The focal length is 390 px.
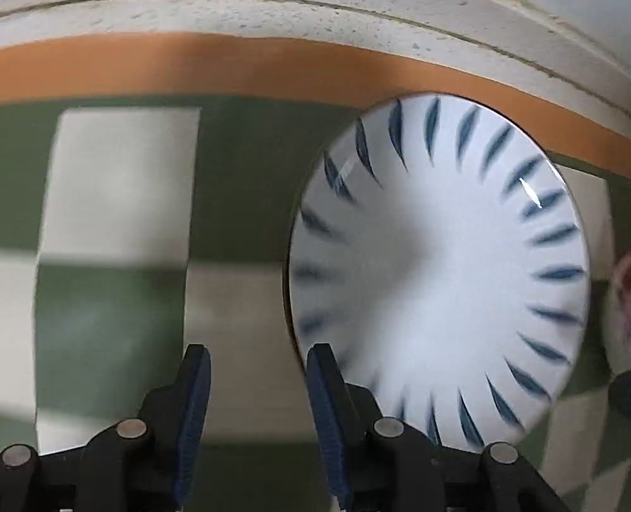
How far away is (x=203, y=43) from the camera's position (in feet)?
0.618

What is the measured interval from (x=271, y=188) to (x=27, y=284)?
0.134 metres

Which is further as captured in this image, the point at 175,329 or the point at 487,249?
the point at 487,249

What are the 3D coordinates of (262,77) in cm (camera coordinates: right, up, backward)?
(-2.6, 9.6, -19.3)

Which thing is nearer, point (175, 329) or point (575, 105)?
point (175, 329)

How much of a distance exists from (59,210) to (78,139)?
0.040 metres

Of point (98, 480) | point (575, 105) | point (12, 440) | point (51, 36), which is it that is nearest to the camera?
point (98, 480)

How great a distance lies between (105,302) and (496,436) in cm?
21.0

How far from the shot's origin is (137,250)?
0.169 m

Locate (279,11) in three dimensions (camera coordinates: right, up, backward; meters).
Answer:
(-0.017, 0.148, -0.202)

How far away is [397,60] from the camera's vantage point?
0.702 ft

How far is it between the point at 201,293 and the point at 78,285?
6.1 centimetres

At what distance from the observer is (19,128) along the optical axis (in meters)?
0.160

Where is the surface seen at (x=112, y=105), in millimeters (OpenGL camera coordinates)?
(-105, 81, -173)

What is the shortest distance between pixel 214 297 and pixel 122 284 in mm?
45

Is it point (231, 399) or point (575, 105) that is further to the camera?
point (575, 105)

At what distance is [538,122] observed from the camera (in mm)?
236

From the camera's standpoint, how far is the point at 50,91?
16.6 centimetres

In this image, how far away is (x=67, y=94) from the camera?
16.8 centimetres

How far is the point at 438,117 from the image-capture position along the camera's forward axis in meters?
0.192

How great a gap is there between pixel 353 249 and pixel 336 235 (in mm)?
11

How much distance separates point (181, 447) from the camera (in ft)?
0.221

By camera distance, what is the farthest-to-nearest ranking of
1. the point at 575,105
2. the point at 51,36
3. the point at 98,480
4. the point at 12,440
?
1. the point at 575,105
2. the point at 51,36
3. the point at 12,440
4. the point at 98,480
